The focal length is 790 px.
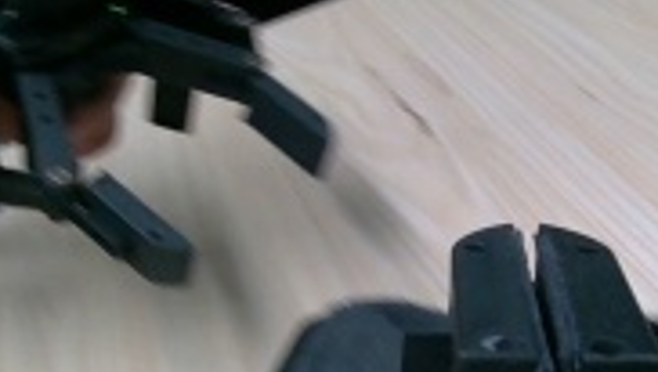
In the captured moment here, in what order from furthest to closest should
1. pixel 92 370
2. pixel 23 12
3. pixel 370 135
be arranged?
pixel 370 135 > pixel 92 370 > pixel 23 12

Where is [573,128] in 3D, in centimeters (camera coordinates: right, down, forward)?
(11.9, -2.8, 37.3)

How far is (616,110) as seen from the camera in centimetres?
37.4

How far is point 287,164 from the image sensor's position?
416 mm

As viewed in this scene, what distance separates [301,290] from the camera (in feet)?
1.104

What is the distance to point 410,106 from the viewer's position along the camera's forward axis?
42.9 centimetres

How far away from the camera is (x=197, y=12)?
327 mm

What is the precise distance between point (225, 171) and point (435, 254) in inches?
5.59

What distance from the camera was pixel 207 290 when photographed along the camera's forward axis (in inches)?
13.94

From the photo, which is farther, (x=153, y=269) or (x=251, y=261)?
(x=251, y=261)

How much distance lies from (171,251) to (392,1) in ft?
1.085

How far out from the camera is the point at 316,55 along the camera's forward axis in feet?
1.654

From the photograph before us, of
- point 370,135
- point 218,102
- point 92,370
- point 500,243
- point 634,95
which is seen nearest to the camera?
point 500,243

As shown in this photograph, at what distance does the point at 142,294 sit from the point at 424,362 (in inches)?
11.52

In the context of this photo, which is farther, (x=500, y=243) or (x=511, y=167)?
(x=511, y=167)

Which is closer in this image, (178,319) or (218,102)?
(178,319)

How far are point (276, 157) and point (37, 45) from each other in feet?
0.499

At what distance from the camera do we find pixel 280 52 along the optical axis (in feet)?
1.707

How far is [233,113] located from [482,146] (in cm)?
16.0

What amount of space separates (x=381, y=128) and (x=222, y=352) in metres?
0.155

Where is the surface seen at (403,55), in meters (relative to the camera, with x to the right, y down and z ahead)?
(0.046, -0.078, 0.474)

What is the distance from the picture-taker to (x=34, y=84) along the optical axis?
0.948 ft

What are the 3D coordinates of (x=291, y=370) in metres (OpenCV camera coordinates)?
(-0.013, 0.068, 0.290)
